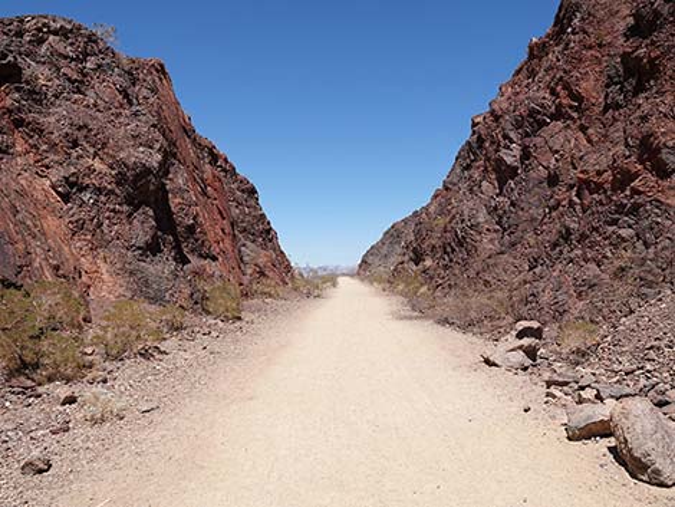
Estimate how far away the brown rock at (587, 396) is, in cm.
716.8
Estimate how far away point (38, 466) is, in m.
5.348
